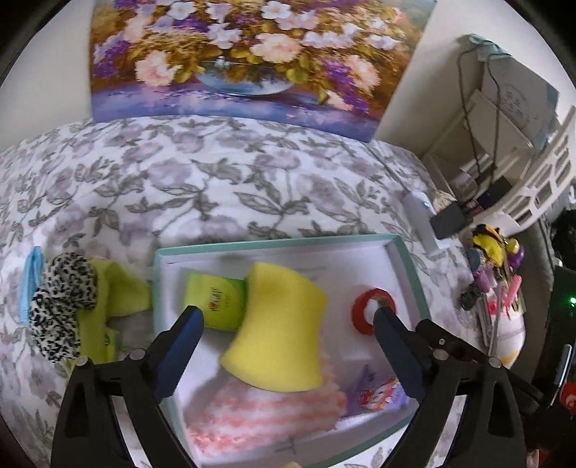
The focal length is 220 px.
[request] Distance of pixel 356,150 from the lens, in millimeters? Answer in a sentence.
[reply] The camera is separated from pixel 356,150 by 387 millimeters.
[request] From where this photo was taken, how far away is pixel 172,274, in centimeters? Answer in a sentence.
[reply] The range from the camera to pixel 172,274 is 19.5 centimeters.
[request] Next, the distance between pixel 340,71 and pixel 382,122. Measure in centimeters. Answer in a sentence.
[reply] As the crow flies, pixel 340,71 to pixel 382,122 is 20.4 centimeters.
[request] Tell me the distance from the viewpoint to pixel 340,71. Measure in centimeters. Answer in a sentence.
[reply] The depth of pixel 340,71 is 28.3 centimeters.
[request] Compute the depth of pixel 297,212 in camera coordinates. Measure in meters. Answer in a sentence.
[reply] The camera sees pixel 297,212 at a depth of 0.274 meters.
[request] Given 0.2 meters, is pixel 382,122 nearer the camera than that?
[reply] nope
